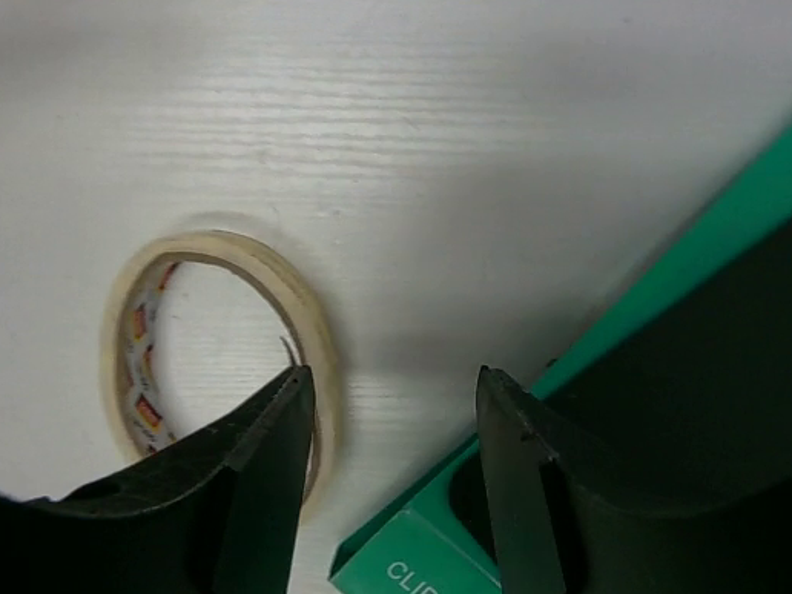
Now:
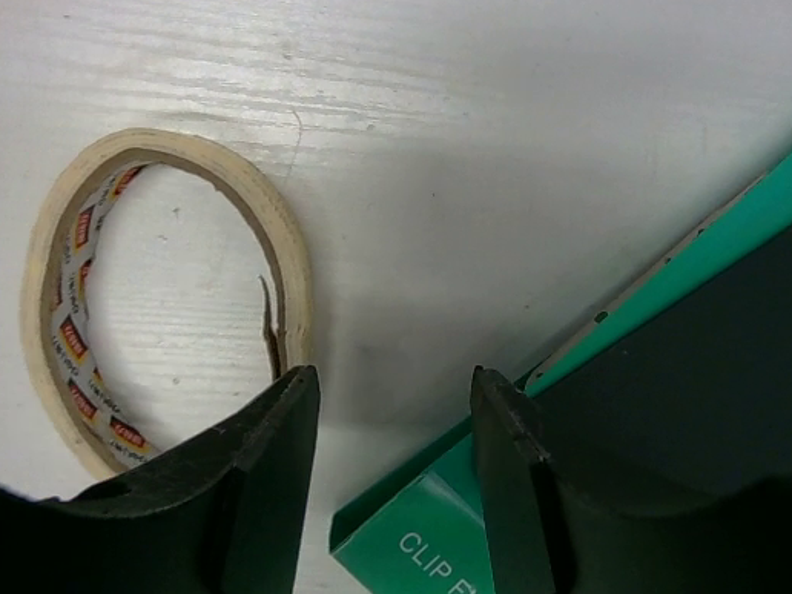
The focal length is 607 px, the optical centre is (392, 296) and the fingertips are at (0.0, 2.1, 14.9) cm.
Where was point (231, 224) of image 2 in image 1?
[252, 302]
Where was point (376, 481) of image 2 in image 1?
[375, 514]
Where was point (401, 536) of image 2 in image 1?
[388, 564]
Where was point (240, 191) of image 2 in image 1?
[251, 271]
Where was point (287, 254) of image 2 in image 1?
[300, 315]
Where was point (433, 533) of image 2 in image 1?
[418, 561]
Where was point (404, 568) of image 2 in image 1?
[393, 593]
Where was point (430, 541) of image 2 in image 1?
[415, 568]
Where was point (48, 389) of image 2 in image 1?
[133, 455]
